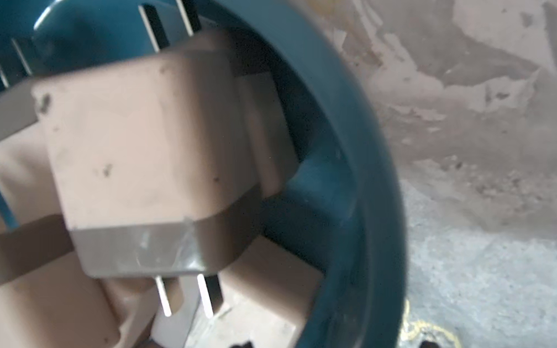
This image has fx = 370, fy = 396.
Seen from the camera, which is farther off, the spot at (x=130, y=115) or the spot at (x=435, y=196)? Tell me briefly.
Looks like the spot at (x=435, y=196).
Work out how far the spot at (x=92, y=189) is from the camera's viewpoint. Tell me briefly.
Its depth is about 9.7 cm.
For this image, is the camera closer to the spot at (x=169, y=293) or not, when compared with the spot at (x=481, y=162)? (yes/no)
No.
how far away is the spot at (x=77, y=313) from the camera in this shot
Tell me briefly.
The spot at (x=77, y=313) sits about 13.2 cm away.
Estimate the distance that separates the spot at (x=200, y=150) and the spot at (x=169, y=293). Tell me briefly.
5.7 cm or so.
From where this photo was taken, how far away is the spot at (x=200, y=150)? Tell me briefly.
About 8.7 cm from the camera.
